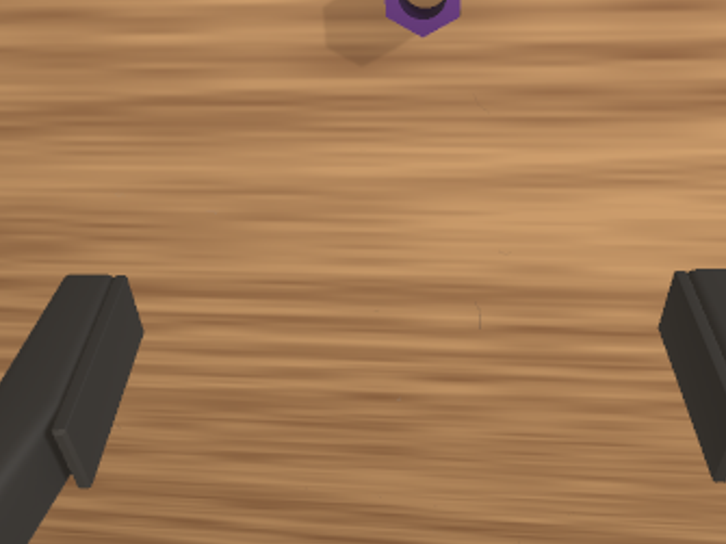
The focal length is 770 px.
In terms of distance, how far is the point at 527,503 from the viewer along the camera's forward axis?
0.317m

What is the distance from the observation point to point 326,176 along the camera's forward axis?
0.239 metres

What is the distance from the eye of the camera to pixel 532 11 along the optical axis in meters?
0.200

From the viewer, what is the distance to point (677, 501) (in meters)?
0.305

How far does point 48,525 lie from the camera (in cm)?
36.7

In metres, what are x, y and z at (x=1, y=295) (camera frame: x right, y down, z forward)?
(-0.130, 0.008, 0.287)

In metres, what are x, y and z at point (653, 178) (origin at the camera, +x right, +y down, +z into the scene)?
(0.086, -0.028, 0.225)

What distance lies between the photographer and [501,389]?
28.2 centimetres

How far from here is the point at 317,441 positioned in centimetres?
31.1

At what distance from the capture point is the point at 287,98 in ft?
0.739
